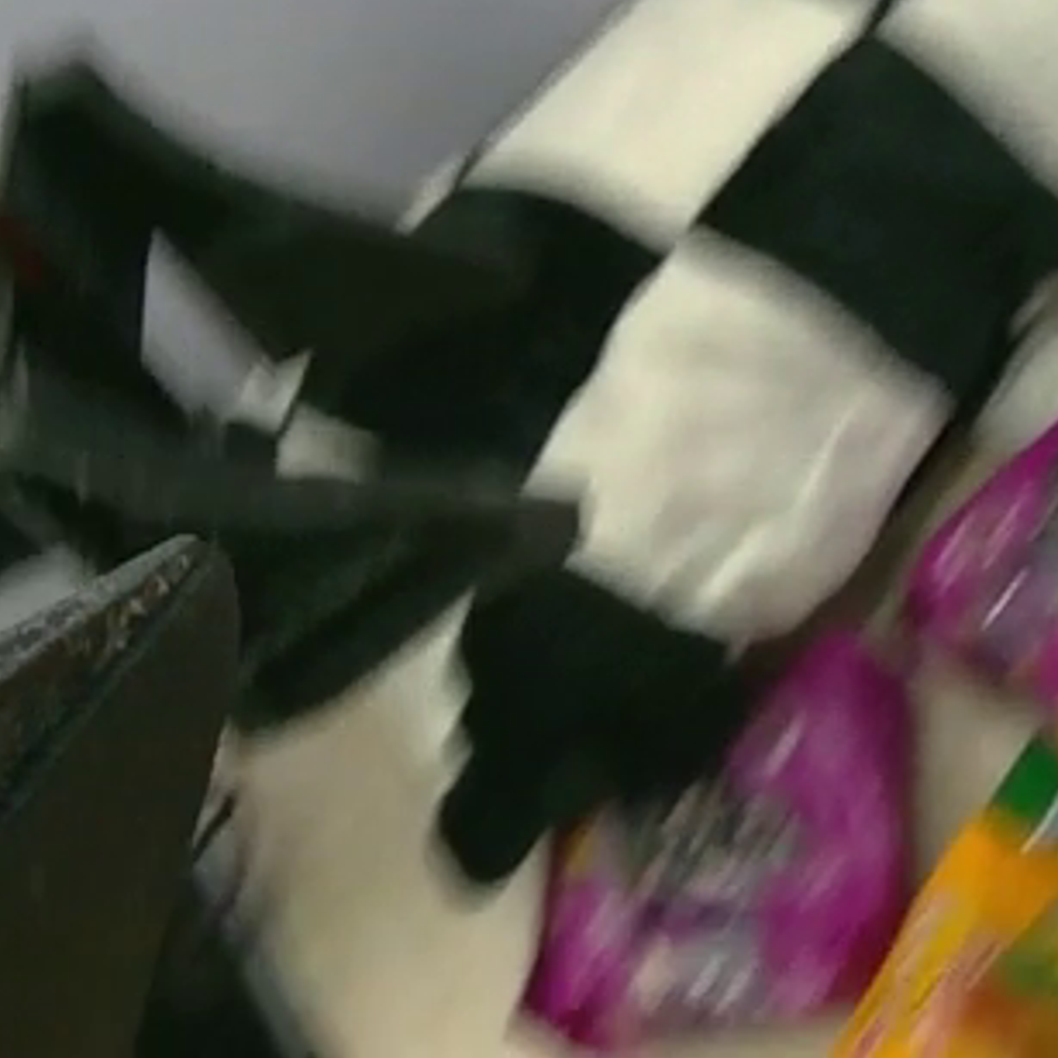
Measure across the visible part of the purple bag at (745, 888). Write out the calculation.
Actual span ≈ 16.7 cm
Opposite edges: (558, 1036), (910, 759)
Apparent span = √((910 - 558)² + (1036 - 759)²) = 448 px
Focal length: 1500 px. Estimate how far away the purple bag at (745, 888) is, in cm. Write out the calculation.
Distance = focal length · actual span / apparent span = 1500 · 16.7 / 448 = 55.9 cm
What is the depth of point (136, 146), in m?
0.340
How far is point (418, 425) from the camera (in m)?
0.623
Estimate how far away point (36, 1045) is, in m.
0.102
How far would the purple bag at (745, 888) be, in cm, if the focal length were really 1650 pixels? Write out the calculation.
Distance = focal length · actual span / apparent span = 1650 · 16.7 / 448 = 61.5 cm
